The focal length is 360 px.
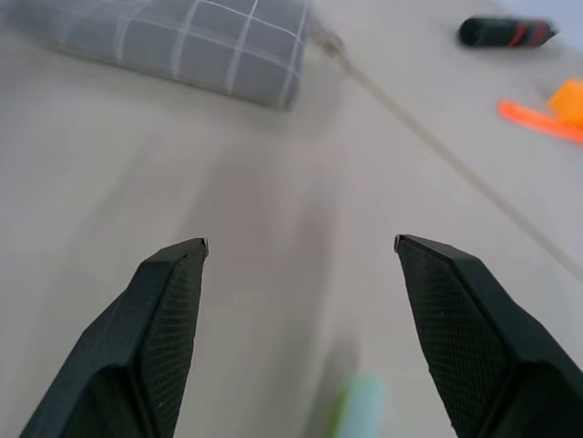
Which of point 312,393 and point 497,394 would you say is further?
point 312,393

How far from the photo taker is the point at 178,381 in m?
0.07

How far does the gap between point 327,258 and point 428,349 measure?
0.384ft

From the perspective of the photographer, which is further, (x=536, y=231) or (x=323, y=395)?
(x=536, y=231)

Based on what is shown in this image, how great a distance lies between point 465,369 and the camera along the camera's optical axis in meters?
0.07

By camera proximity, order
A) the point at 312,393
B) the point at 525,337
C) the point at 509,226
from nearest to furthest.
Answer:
the point at 525,337 < the point at 312,393 < the point at 509,226

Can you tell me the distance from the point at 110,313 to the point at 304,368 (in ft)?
0.39

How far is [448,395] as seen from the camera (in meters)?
0.07

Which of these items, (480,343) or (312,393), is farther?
(312,393)

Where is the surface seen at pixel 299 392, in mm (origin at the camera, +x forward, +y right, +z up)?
(155, 5, -76)

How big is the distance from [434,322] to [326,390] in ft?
0.32

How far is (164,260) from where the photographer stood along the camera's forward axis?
0.08m

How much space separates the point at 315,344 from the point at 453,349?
0.11 metres

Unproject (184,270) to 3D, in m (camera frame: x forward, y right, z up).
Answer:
(0.078, -0.022, -0.011)

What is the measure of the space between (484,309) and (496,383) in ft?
0.04

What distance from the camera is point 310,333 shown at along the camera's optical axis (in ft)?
0.57

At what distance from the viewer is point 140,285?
0.224ft

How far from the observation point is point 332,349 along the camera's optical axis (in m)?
0.17

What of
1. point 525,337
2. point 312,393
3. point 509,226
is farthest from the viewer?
point 509,226

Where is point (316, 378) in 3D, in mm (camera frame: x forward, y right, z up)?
(161, 13, -72)

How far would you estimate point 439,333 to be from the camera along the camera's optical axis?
0.08 m

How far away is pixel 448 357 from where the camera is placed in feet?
0.24

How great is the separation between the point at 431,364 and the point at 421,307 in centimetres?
1.3
